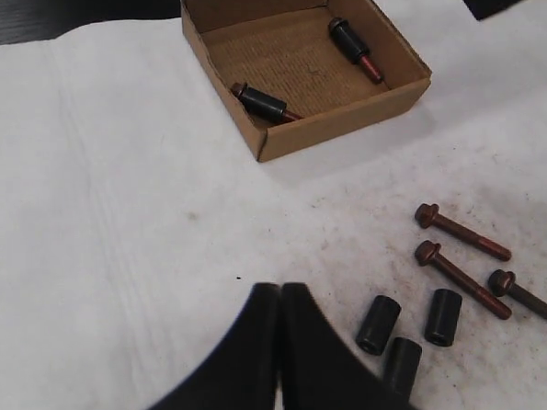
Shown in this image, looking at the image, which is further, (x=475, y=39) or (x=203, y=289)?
(x=475, y=39)

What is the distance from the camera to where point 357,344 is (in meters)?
0.29

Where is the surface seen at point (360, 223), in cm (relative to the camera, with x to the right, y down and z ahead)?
(6.4, 1.4, 33.5)

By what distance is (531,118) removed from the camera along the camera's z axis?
0.42 metres

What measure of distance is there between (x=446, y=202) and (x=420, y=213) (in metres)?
0.04

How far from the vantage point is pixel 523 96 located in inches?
17.01

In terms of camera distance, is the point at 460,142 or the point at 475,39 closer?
the point at 460,142

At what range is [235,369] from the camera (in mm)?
78

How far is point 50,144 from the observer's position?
0.32 m

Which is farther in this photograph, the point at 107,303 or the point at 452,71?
the point at 452,71

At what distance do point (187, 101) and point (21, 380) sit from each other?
21.9 centimetres

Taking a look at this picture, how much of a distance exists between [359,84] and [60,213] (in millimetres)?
265

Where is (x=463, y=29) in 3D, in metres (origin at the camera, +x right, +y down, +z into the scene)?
(0.194, -0.179, 0.463)

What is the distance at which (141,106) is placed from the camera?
35.0 centimetres

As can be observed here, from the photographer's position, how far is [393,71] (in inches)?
15.59

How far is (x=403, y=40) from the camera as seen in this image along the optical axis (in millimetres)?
382

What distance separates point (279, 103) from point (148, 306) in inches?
7.04

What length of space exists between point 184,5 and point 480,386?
1.138 feet

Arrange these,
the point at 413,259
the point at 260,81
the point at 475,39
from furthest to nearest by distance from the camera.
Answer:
1. the point at 475,39
2. the point at 260,81
3. the point at 413,259

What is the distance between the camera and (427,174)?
0.37 m

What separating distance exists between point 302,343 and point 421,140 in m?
0.33

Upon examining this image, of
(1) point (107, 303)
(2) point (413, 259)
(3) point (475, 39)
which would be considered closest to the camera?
(1) point (107, 303)

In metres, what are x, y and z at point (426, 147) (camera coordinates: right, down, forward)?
(0.128, -0.048, 0.381)
